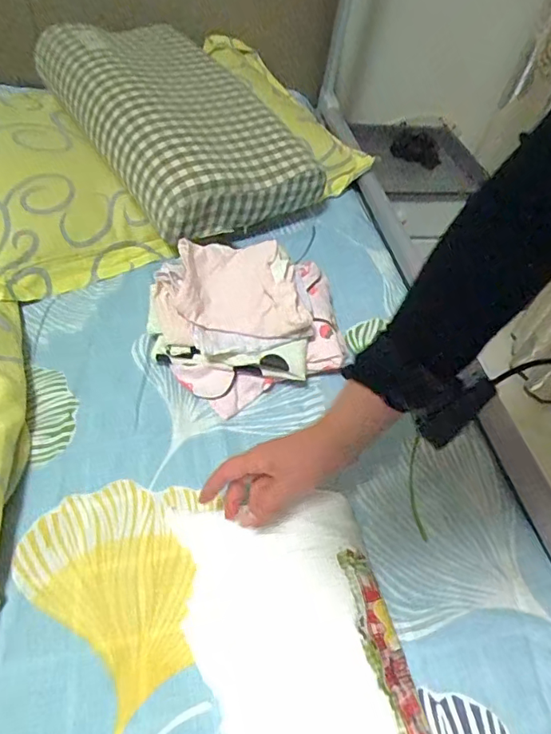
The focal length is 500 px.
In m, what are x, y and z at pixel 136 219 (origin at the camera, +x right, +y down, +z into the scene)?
(-0.215, -0.230, 0.779)

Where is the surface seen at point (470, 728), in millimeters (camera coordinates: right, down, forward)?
(162, 301, 417)

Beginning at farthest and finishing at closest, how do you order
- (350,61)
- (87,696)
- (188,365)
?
(350,61) > (188,365) > (87,696)

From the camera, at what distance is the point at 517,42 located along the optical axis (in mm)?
1409

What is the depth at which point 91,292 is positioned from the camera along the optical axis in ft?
2.385

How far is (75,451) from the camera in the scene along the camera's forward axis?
56.2 cm

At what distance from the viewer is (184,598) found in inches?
18.59

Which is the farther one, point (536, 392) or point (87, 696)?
point (536, 392)

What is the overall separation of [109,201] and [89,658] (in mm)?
609

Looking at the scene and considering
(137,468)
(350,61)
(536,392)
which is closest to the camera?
(137,468)

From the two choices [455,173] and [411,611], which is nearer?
[411,611]

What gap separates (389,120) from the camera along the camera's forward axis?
1.326 metres

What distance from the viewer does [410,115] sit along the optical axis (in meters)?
1.366

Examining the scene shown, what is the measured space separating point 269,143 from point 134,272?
0.290 m

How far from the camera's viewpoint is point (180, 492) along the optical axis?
0.533 m

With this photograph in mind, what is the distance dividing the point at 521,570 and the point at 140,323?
55.9 cm

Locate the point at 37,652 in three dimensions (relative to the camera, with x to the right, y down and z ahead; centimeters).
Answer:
(-20.5, 24.6, 43.3)

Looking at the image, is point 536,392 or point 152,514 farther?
point 536,392

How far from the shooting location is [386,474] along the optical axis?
563 mm

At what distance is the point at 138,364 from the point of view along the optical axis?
2.126 ft

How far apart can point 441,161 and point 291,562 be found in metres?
1.238

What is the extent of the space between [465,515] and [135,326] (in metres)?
0.487

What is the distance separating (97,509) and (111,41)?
30.97 inches
